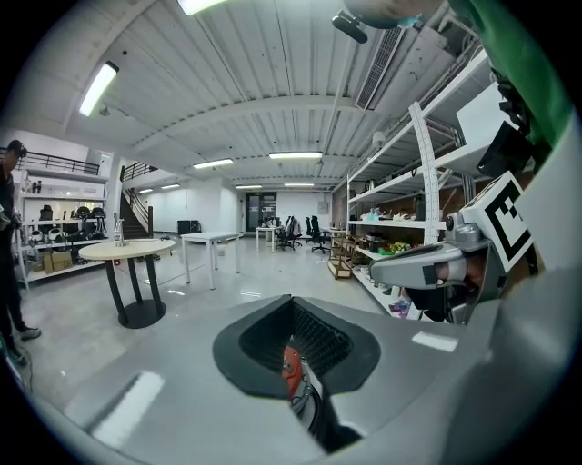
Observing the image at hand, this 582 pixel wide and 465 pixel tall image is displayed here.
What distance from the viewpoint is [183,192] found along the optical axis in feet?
15.379

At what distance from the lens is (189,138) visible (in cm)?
236.8

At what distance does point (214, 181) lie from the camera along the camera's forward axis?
15.514ft

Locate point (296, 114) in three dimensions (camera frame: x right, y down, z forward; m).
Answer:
(0.102, -2.086, 2.030)

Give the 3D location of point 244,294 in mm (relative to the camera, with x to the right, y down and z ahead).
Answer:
(-622, 866, 1699)

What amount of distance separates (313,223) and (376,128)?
320.8cm

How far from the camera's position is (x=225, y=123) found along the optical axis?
211.7cm

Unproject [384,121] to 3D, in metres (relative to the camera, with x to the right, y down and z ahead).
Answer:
(1.700, -1.990, 1.793)

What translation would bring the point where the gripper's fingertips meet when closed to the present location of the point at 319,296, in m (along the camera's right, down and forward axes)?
(0.387, 0.839, 1.614)

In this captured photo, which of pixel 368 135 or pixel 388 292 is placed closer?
pixel 388 292

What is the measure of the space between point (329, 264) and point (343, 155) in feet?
9.992

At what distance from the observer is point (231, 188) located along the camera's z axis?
5476 mm

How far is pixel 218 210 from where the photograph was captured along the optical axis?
4843 millimetres

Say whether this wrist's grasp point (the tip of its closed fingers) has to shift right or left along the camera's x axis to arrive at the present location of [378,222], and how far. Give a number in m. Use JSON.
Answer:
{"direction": "right", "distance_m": 1.047}

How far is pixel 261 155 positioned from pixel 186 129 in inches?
84.91

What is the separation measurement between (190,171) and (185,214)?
183.8 centimetres

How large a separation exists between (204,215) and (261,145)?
351.5 centimetres

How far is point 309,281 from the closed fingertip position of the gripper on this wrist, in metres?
2.279

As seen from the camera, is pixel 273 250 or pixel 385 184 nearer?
pixel 385 184

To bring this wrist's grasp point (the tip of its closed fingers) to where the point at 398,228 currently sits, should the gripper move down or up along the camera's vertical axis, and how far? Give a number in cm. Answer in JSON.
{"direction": "up", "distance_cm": 8.8}

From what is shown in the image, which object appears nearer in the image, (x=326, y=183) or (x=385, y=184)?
(x=385, y=184)

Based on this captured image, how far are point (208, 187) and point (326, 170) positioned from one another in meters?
4.484

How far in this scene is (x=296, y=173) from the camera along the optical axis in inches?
200.38

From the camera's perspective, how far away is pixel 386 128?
77.89 inches

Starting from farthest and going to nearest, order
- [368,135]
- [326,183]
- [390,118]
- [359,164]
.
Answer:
[326,183] > [359,164] > [368,135] > [390,118]

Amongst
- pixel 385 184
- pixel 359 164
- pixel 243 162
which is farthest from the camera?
pixel 243 162

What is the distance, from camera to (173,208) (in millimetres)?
4752
